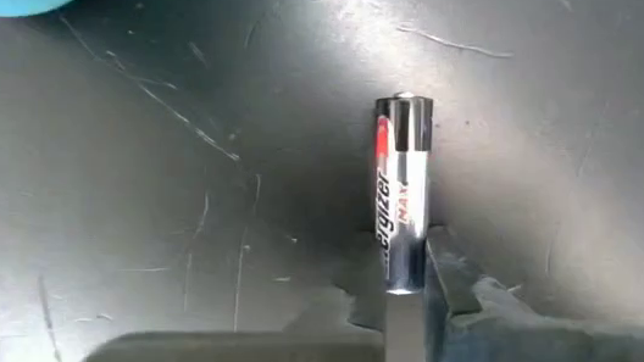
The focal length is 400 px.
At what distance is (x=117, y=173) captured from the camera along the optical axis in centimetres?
10.0

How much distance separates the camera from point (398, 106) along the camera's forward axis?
0.091 metres

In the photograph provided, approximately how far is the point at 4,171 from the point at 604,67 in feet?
0.494

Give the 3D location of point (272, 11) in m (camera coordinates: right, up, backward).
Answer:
(-0.012, 0.040, -0.094)

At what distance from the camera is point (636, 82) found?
3.75 inches

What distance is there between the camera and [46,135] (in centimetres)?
9.9

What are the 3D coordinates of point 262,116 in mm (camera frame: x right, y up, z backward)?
(-14, 16, -97)

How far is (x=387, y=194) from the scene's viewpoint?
0.312 ft

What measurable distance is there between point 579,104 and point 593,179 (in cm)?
2.0

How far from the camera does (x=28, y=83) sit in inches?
3.81

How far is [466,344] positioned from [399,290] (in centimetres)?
4.3

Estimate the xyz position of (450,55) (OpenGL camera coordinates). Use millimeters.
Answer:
(31, 31, -95)

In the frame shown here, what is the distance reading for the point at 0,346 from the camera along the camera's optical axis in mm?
106

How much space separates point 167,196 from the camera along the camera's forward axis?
100 mm

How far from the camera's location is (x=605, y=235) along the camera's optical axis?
101 mm

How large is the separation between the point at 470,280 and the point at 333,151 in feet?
0.144

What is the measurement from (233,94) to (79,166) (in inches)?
1.65

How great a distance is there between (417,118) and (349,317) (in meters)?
0.050
